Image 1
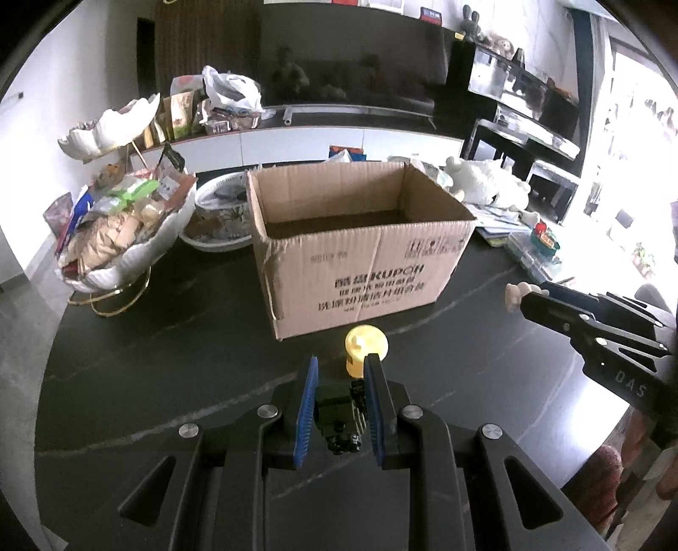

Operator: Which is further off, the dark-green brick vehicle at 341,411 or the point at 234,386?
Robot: the point at 234,386
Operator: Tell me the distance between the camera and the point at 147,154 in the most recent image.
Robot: roughly 95.8 centimeters
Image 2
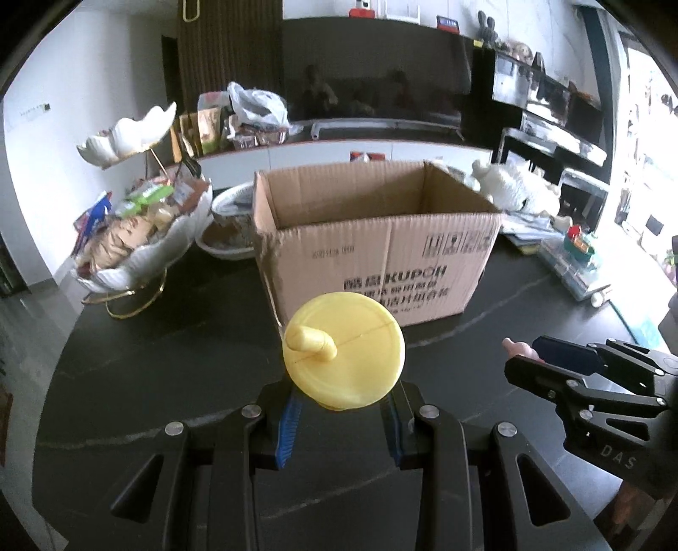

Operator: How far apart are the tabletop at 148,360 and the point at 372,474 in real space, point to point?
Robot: roughly 29.4 centimeters
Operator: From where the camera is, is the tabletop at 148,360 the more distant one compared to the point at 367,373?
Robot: yes
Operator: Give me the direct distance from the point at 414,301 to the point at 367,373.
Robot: roughly 20.2 centimeters
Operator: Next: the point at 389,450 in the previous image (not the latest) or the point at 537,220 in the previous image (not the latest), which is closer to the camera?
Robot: the point at 389,450 in the previous image (not the latest)
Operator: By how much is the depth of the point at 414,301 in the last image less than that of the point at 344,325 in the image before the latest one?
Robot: 6.0 centimeters
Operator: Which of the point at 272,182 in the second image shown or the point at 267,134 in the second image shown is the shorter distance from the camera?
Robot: the point at 272,182 in the second image shown
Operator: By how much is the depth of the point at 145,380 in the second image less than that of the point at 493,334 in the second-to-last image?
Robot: 9.4 centimeters
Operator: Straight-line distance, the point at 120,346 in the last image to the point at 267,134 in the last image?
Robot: roughly 121.1 centimeters
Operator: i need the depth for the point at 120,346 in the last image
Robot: roughly 27.7 centimeters
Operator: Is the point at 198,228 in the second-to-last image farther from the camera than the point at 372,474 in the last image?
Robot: yes
